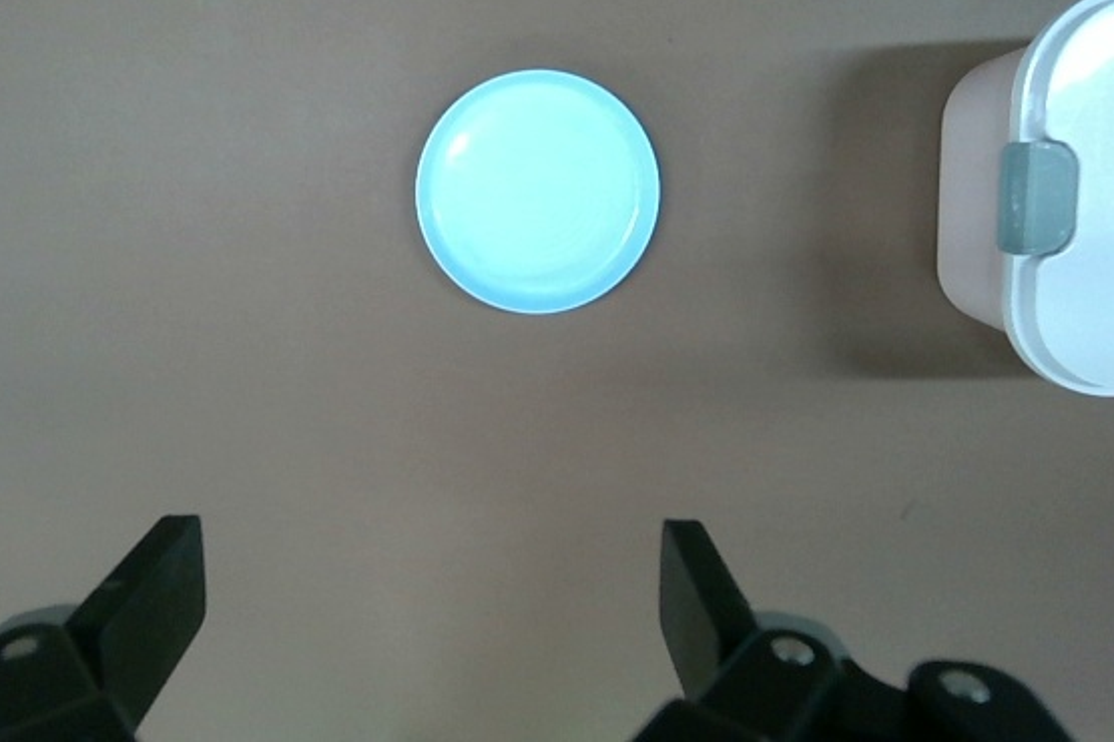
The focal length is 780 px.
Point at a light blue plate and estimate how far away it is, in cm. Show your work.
Location: (536, 193)
Edge pixels: (416, 192), (661, 192)
Span in the image = 661 - 416 = 245 px
Real span ≈ 18.9 cm
Distance from the camera = focal length × real span / span in the image = 780 × 18.9 / 245 = 60.2 cm
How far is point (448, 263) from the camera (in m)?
0.615
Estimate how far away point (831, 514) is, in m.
0.635
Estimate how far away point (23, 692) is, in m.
0.095
